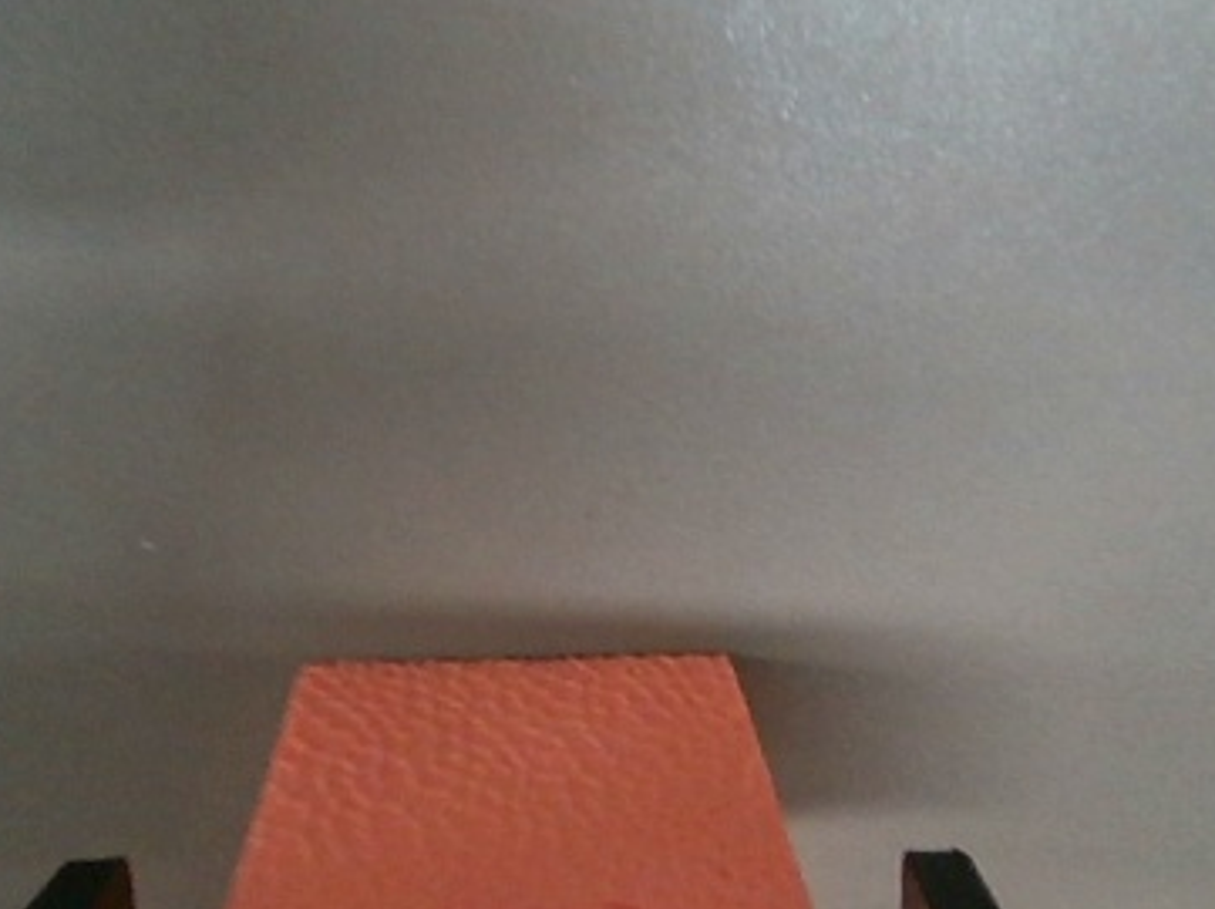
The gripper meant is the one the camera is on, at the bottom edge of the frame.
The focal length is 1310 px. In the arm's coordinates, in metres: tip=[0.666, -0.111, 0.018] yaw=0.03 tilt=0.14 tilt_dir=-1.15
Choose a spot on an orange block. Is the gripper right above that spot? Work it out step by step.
Orange block: at (519, 890)
Where the gripper would land: (521, 876)
Gap right in the image ≈ 0.000 m
Gap up in the image ≈ 0.016 m
Image right, in the arm's axes = (cos(yaw), sin(yaw)) = (cos(0.03), sin(0.03)) = (1.000, 0.030)
Image up, in the arm's axes = (-sin(yaw), cos(yaw)) = (-0.030, 1.000)
Move = gap right × image right + gap up × image up = 0.000 × (1.000, 0.030) + 0.016 × (-0.030, 1.000) = (0.000, 0.016) m
Goal = tip + move = (0.666, -0.111) + (0.000, 0.016) = (0.666, -0.095) m
Distance to move = √(0.000² + 0.016²) = 0.016 m
Lined up (within 0.02 m)? 0.016 < 0.02, so yes
